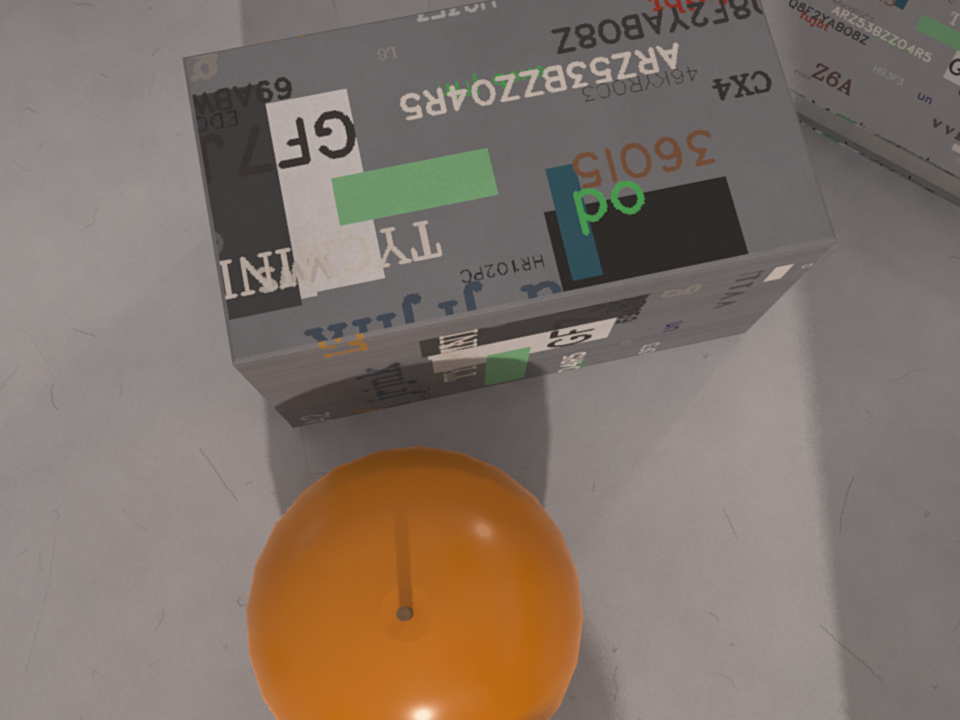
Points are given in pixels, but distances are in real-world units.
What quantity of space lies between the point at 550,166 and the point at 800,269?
0.191ft

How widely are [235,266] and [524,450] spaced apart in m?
0.095

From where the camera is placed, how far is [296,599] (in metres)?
0.191

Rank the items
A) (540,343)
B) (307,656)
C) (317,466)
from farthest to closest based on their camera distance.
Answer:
(317,466), (540,343), (307,656)

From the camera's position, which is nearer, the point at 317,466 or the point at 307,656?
the point at 307,656

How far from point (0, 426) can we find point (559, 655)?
0.155 meters

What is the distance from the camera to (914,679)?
0.246m

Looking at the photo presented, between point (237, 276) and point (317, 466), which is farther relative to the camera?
point (317, 466)

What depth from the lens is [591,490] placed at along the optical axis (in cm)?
25.6

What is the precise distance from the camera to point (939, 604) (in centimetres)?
25.0

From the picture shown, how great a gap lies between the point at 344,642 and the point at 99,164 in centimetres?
15.9

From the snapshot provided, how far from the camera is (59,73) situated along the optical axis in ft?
0.926

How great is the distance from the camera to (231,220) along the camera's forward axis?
0.650 feet

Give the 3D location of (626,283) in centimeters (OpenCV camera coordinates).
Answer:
(2.8, -1.5, 19.7)

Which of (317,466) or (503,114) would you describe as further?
(317,466)

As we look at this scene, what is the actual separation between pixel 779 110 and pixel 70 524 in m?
0.192

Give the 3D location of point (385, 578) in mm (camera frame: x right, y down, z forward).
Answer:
(-17, 40, 188)

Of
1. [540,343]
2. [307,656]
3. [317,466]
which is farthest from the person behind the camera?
[317,466]

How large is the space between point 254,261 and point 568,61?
7.5 centimetres

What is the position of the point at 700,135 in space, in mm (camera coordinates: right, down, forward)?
(44, -45, 204)

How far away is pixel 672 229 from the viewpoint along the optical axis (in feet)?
0.652

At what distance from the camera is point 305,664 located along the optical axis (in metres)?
0.188

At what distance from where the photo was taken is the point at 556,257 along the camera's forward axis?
0.197 metres
